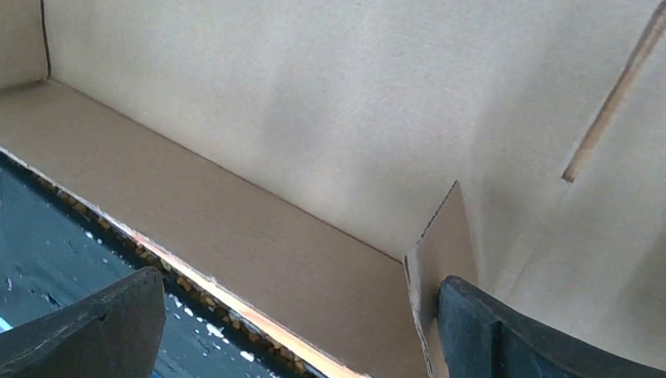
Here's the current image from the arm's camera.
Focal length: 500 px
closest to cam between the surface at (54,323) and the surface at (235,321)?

surface at (54,323)

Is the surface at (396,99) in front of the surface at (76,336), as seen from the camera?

no

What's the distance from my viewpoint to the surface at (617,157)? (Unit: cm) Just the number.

16.7

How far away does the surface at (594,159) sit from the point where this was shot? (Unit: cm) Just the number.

17.0

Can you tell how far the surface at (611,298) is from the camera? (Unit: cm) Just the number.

17.8

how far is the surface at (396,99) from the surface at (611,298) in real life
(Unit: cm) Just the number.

10.6

